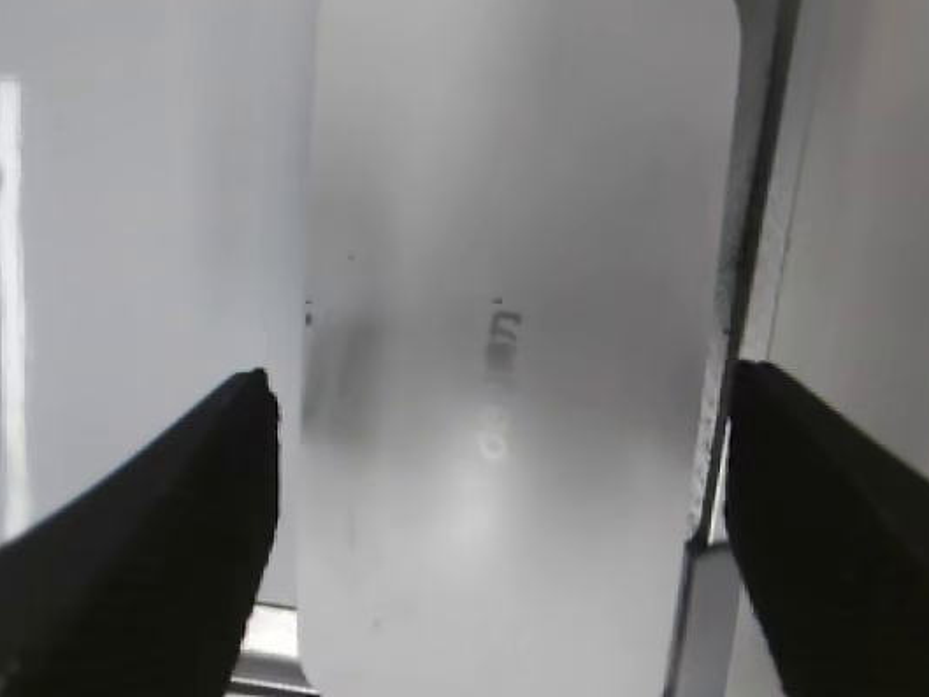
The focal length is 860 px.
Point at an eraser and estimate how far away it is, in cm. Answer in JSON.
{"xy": [520, 295], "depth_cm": 13.5}
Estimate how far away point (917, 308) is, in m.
0.17
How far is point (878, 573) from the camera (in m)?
0.08
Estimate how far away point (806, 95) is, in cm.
15.5
